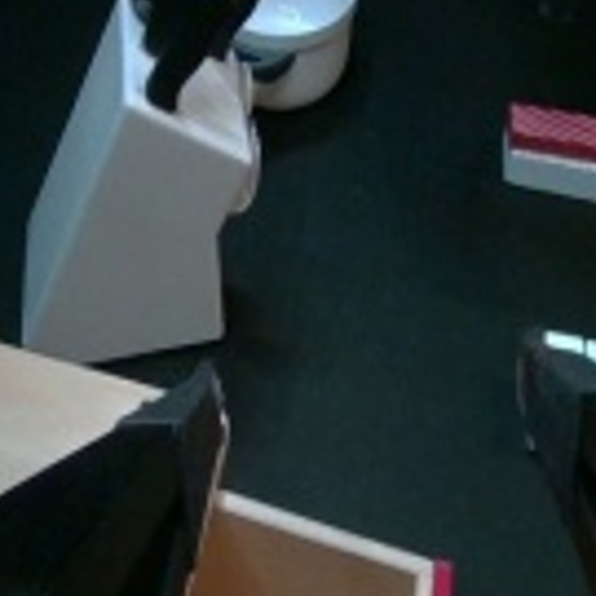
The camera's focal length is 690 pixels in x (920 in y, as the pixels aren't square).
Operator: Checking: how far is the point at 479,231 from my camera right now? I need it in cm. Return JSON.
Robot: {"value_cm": 43.7}
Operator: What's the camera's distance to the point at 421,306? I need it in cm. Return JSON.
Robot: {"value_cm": 40.5}
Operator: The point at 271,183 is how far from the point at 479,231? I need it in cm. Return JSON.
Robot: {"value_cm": 13.6}
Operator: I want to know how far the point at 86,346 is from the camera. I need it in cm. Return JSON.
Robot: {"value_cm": 36.6}
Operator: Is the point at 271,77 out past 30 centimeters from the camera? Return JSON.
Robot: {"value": true}
